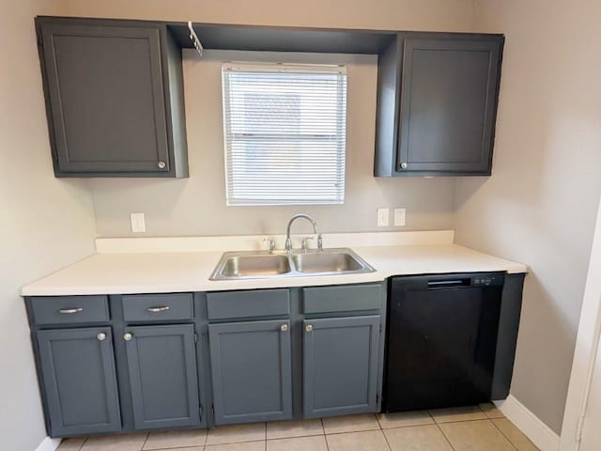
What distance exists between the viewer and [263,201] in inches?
83.6

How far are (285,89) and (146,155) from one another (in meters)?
0.96

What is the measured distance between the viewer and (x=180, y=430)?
5.69 feet

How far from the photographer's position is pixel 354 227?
2213 millimetres

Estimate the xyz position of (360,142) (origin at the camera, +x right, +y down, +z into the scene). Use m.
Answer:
(0.41, -0.57, 2.12)

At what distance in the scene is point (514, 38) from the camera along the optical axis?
5.58 ft

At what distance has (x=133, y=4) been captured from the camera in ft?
6.03

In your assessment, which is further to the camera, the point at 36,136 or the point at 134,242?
the point at 134,242

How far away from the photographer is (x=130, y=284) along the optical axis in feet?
4.87

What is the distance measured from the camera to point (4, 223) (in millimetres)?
1339

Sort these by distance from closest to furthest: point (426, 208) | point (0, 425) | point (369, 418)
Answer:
point (0, 425) → point (369, 418) → point (426, 208)

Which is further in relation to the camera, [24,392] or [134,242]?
[134,242]

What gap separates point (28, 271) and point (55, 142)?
26.5 inches

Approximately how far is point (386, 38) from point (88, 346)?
2270mm

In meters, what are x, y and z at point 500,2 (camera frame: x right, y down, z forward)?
(1.16, -1.29, 1.79)

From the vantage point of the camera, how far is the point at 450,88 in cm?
178

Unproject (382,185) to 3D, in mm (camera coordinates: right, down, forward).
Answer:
(583, -283, 2191)

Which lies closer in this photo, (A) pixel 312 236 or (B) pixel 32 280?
(B) pixel 32 280

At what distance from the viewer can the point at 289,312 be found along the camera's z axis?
1.59 m

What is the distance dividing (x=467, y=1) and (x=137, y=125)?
2.22m

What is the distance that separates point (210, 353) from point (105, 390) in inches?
21.8

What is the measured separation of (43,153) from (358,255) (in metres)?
1.83

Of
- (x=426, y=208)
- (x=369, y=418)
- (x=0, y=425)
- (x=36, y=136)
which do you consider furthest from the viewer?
(x=426, y=208)
